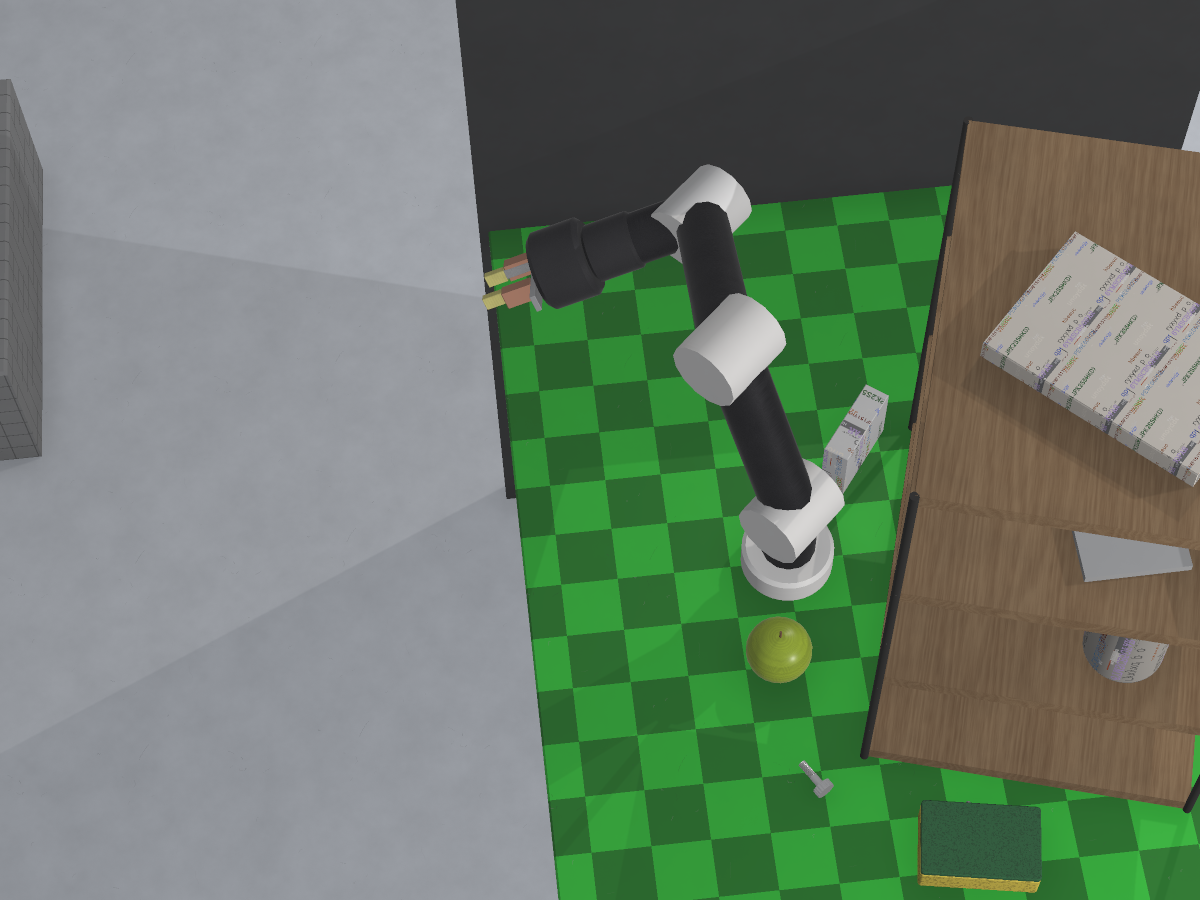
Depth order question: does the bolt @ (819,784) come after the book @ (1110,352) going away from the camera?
Yes
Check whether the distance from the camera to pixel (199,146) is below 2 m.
No
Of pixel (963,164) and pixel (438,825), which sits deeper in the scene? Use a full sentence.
Of pixel (963,164) and pixel (438,825), the more remote from the camera is pixel (438,825).
